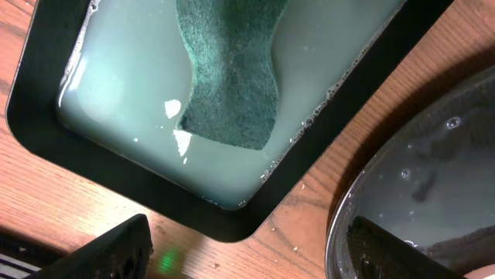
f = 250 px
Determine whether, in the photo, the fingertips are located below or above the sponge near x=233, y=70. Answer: below
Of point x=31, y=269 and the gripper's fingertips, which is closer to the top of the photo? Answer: the gripper's fingertips
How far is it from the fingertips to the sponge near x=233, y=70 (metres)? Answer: 0.105 metres
